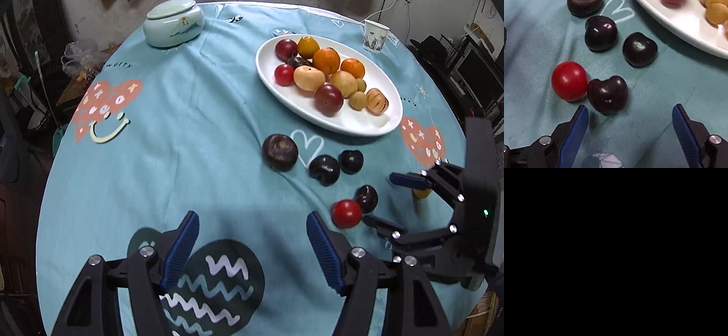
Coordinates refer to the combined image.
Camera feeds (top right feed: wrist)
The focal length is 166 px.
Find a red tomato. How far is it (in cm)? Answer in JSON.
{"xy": [569, 81], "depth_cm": 12.0}
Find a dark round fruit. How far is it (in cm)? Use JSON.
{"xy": [585, 0], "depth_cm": 16.5}
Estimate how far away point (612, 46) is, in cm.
16.1
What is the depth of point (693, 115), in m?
0.134
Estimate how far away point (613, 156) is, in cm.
11.7
